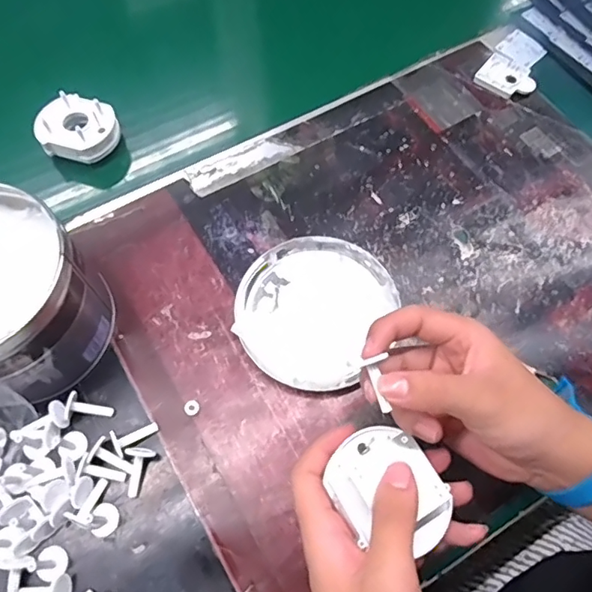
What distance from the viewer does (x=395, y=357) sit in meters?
0.312

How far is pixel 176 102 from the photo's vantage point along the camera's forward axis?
101.7cm

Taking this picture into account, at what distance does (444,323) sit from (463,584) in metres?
0.331

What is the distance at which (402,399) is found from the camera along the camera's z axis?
0.903 ft

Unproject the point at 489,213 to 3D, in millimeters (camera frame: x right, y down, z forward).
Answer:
(173, -74, 454)

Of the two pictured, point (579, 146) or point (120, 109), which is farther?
point (120, 109)

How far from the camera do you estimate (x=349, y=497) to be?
28.5cm

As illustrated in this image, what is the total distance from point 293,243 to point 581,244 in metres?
0.249

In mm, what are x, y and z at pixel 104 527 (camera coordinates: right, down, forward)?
(-130, 157, 344)

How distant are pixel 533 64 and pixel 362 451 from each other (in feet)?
1.508

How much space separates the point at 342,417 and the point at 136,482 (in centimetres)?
15.4

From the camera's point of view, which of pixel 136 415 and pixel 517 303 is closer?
pixel 136 415

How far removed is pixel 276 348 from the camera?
39.3cm

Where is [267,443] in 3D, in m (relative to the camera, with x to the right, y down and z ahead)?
(-0.021, 0.107, 0.371)

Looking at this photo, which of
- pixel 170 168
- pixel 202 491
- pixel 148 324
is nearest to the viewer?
pixel 202 491

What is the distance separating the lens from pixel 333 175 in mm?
472

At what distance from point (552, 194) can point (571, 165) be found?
0.038 metres

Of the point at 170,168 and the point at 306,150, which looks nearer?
the point at 306,150

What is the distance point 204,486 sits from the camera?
1.172 ft

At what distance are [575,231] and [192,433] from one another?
36.4cm

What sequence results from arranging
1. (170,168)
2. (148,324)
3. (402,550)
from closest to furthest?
(402,550)
(148,324)
(170,168)

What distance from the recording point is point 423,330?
0.309 meters

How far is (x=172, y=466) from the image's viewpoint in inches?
14.22
